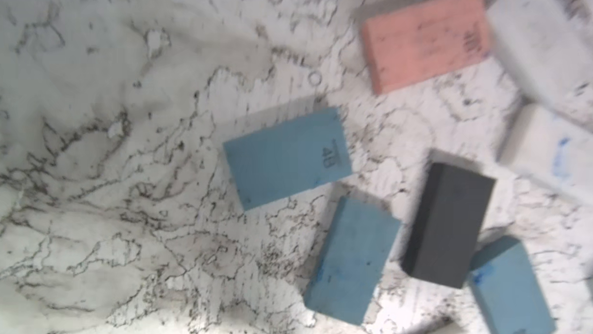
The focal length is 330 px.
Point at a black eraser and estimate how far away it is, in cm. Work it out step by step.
Location: (455, 196)
Edge pixels: (416, 216), (478, 234)
Apparent span = √((478 - 416)² + (234 - 216)²) = 65 px
True span ≈ 2.5 cm
Depth = focal length · true span / apparent span = 330 · 2.5 / 65 = 12.7 cm
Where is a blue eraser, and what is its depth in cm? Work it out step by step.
Location: (293, 156)
Edge pixels: (233, 176), (345, 139)
Apparent span = √((345 - 233)² + (176 - 139)²) = 118 px
True span ≈ 4.2 cm
Depth = focal length · true span / apparent span = 330 · 4.2 / 118 = 11.7 cm
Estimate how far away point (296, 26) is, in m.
0.118
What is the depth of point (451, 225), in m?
0.127
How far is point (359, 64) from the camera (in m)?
0.123
